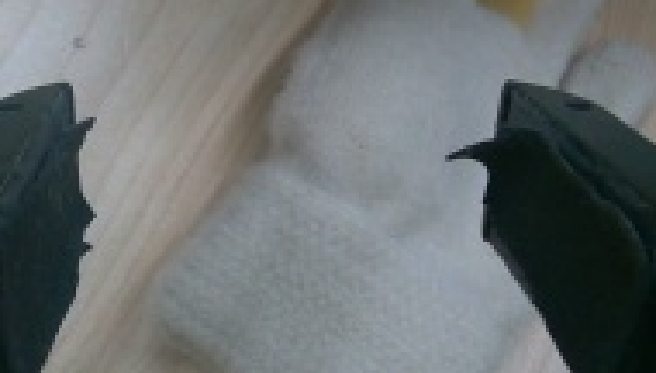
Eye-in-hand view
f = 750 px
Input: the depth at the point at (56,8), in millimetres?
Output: 203
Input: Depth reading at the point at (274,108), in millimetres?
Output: 195
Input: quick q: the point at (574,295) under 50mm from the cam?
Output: nope
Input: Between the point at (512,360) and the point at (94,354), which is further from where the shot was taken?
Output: point at (512,360)
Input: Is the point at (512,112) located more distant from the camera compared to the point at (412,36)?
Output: nope
